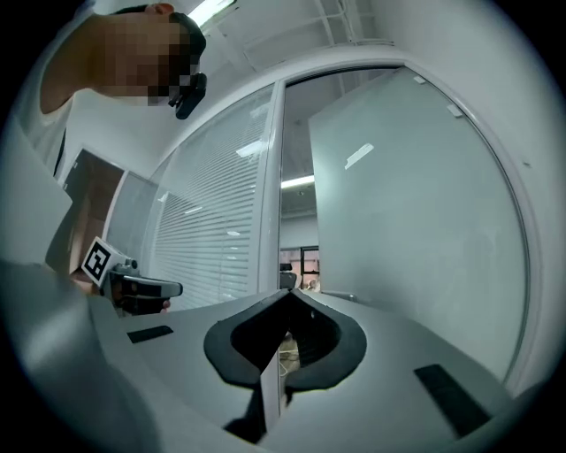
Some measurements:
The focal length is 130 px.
Q1. Seen from the camera, which is farther off, the spot at pixel (198,178) or the white frame post at (271,195)?
A1. The spot at pixel (198,178).

Q2. Which one is more in the foreground, the door at (399,204) or the spot at pixel (202,262)?
A2. The door at (399,204).

Q3. the depth at the spot at pixel (172,212) in inches?
A3. 28.0 inches.

Q4. Which object has the greater depth, the spot at pixel (217,139) or the spot at pixel (253,173)?
A4. The spot at pixel (217,139).

Q5. How far away does the spot at pixel (196,287) sit from the point where this was shot in inches?
A5. 18.2 inches.

Q6. what is distance between the white frame post at (271,195) and the door at (399,204)
I need it in inches.
A6. 14.8 inches.

